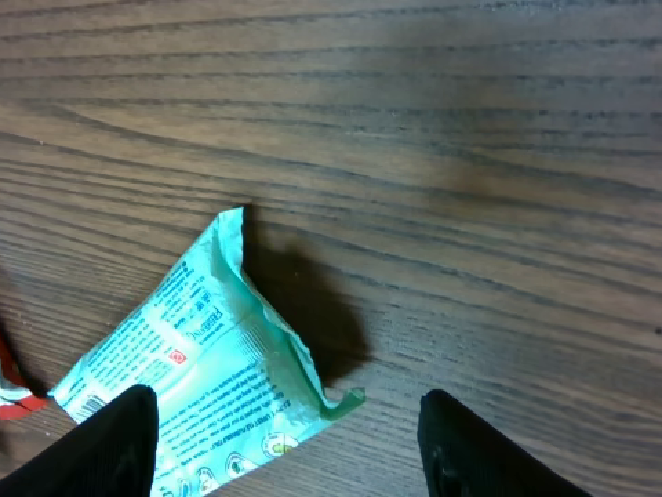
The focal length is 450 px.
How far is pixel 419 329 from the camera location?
149 mm

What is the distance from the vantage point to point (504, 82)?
0.394 ft

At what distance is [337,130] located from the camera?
133mm

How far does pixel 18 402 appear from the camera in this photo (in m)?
0.196

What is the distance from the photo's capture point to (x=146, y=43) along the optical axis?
137mm

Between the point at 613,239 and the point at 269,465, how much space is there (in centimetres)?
14.8

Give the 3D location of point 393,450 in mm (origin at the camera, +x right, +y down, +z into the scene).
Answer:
(23, 74, 167)

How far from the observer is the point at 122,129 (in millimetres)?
149

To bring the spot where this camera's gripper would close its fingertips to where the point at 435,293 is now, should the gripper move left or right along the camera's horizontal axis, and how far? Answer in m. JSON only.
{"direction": "right", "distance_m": 0.041}

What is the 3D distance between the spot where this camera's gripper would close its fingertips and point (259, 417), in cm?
5.0

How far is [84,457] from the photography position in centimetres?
6.2

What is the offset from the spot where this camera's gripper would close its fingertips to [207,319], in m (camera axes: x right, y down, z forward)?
(-0.031, -0.012, 0.045)

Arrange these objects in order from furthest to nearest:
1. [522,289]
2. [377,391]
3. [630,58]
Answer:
[377,391] > [522,289] > [630,58]

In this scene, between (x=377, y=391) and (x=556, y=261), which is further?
(x=377, y=391)

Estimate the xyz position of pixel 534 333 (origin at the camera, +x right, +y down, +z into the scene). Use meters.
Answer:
(0.061, 0.026, 0.141)

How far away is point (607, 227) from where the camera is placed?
0.126m

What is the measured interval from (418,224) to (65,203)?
0.132 m

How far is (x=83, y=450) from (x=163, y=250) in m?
0.106

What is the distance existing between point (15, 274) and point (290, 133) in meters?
0.141

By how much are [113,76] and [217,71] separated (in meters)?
0.038

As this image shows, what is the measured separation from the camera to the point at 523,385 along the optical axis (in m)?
0.147

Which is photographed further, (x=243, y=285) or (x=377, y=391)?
(x=377, y=391)

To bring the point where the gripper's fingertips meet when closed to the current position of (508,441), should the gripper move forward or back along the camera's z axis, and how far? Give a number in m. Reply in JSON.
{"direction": "back", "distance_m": 0.023}

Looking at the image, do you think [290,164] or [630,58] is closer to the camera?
[630,58]

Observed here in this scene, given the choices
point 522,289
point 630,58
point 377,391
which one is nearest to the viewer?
point 630,58

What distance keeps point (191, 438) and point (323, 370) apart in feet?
0.173

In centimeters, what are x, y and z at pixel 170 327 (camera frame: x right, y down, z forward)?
(-5.4, 2.6, 14.5)
